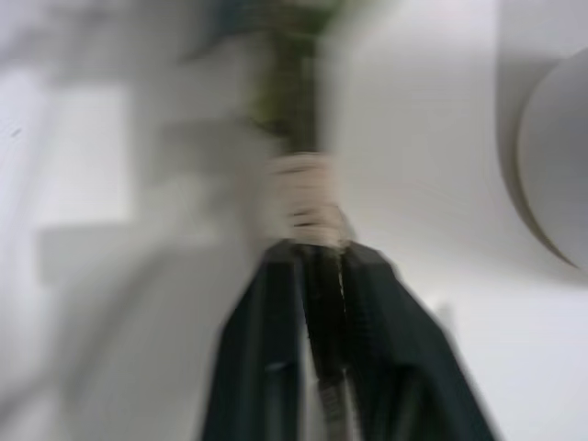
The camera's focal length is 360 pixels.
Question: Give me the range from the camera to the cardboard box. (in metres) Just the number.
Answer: not in this picture

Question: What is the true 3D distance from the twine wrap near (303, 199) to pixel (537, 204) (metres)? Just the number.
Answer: 0.096

